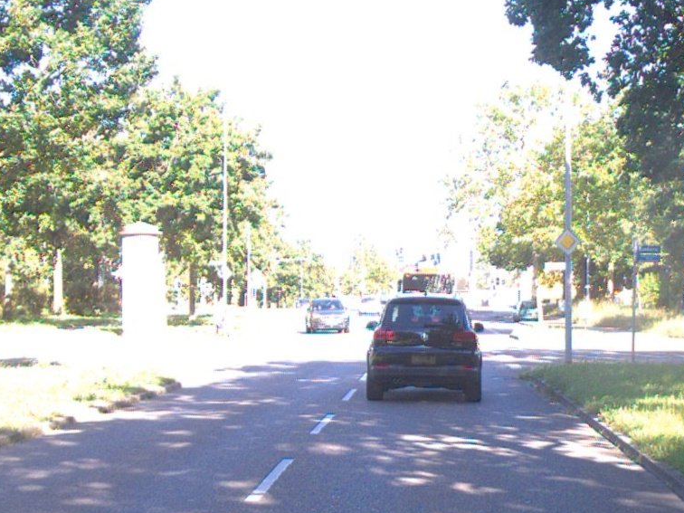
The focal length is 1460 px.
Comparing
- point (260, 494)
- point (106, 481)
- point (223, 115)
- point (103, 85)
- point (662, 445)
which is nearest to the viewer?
point (260, 494)

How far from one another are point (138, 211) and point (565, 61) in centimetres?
4821

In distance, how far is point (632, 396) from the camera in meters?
20.8

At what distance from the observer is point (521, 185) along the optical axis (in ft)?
205

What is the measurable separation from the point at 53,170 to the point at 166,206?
31.1m

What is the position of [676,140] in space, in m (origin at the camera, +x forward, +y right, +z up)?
(18.13, 4.20, 1.39)

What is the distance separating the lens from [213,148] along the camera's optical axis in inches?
2392

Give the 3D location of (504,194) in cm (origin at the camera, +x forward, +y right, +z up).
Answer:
(6259, 700, 254)

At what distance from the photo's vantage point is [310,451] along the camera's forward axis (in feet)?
49.9

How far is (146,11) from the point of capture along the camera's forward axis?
27.4m

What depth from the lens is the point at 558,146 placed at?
61.7m

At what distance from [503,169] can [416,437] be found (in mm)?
44821

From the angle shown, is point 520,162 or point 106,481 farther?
point 520,162

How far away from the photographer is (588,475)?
13265 mm

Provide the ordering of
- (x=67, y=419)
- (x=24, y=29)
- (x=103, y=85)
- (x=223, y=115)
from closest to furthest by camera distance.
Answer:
(x=67, y=419) < (x=24, y=29) < (x=103, y=85) < (x=223, y=115)

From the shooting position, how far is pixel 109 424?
19869mm

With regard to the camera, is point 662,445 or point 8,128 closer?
point 662,445

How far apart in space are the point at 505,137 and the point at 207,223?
45.3 feet

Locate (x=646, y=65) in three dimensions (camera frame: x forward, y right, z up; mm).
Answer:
(18594, 3907, 2342)

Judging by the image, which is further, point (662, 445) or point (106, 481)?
point (662, 445)

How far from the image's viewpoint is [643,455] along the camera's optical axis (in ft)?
47.7

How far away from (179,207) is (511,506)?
174 ft

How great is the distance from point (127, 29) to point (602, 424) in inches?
522
